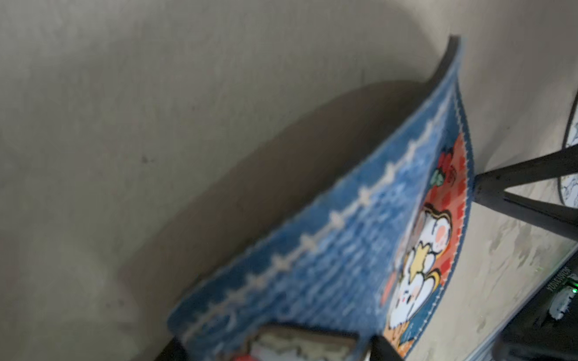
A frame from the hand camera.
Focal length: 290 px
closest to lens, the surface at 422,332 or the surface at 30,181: surface at 30,181
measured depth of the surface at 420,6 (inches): 3.9
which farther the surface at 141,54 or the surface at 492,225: surface at 492,225
